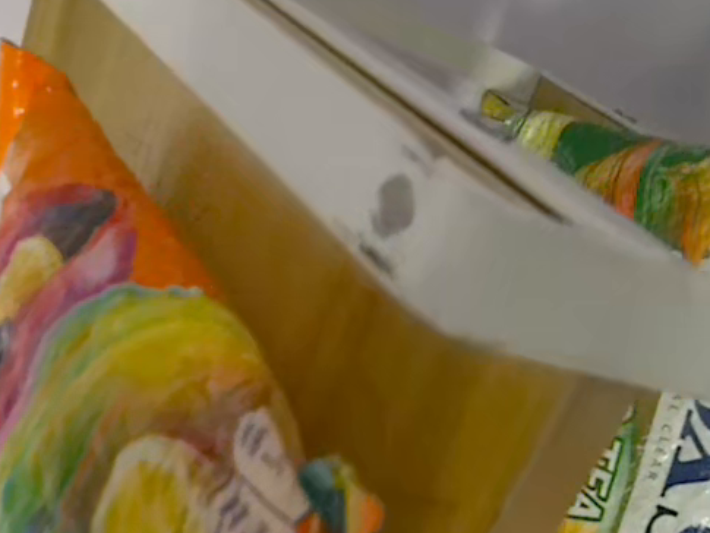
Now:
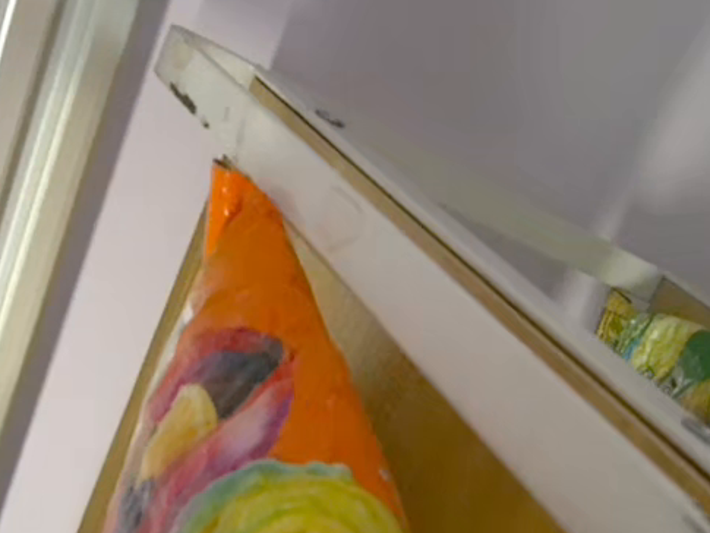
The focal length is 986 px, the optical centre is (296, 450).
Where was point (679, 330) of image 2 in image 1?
[554, 123]
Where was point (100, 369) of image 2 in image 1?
out of view
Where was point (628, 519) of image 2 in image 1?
[357, 168]
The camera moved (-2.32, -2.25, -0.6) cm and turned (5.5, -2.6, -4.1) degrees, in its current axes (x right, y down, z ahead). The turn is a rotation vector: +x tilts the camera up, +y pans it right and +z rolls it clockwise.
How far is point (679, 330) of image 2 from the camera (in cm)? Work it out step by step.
In image 1: (554, 123)
Lens distortion: small, but non-square pixels can throw off triangulation
Depth by eye ≈ 31.2 cm
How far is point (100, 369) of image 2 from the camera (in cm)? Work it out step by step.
In image 1: out of view, so can't triangulate
Depth by eye ≈ 30.5 cm
